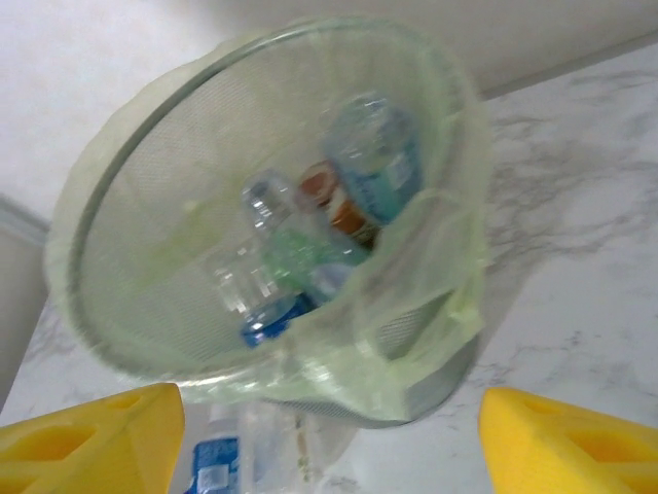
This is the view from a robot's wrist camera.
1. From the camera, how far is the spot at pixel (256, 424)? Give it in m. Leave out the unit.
0.459
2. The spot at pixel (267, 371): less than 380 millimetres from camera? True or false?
True
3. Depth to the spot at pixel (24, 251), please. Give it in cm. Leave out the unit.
82.3
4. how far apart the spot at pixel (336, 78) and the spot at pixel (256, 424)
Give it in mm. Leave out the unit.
373
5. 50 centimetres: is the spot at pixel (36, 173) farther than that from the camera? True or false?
True
